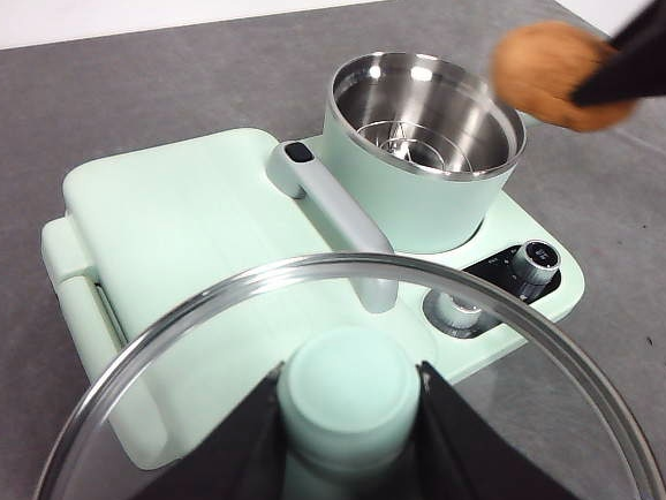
Input: How far is the surface at x=93, y=449 from me, looking through this camera?
a. 4.2 inches
b. 5.8 inches
Output: b. 5.8 inches
Input: Please determine how far apart the surface at x=29, y=108 and the surface at x=6, y=15 are.
a. 2.3 inches
b. 10.5 inches
c. 4.9 inches
Output: c. 4.9 inches
Input: Tell me by how much the surface at x=337, y=257 is farther from the camera than the surface at x=415, y=418.
a. 5.6 inches
b. 3.4 inches
Output: b. 3.4 inches
